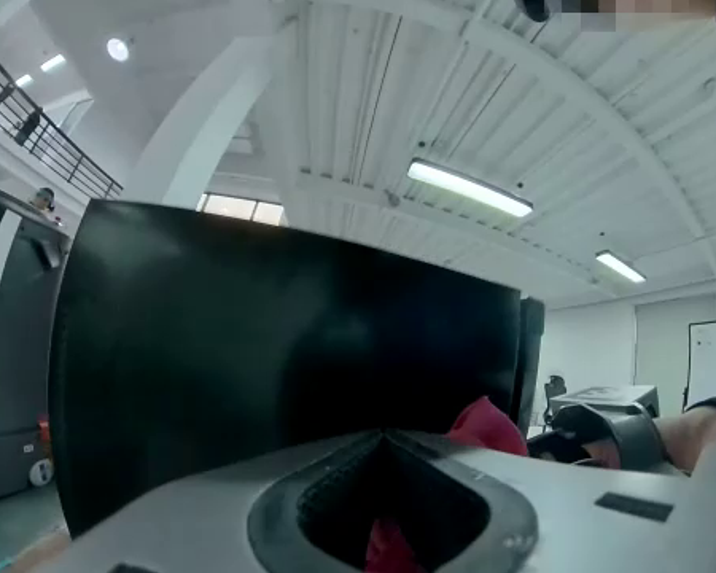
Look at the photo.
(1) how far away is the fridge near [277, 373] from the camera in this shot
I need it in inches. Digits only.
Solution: 5.2
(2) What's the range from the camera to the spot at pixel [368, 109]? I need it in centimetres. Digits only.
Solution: 175.4
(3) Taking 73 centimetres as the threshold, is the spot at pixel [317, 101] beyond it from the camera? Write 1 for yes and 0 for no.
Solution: 1
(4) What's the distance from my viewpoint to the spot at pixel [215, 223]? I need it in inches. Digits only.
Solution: 5.6
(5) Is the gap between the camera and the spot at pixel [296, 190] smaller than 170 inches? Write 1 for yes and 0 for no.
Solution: 1
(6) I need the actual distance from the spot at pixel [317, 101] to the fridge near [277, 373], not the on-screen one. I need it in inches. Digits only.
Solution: 90.3
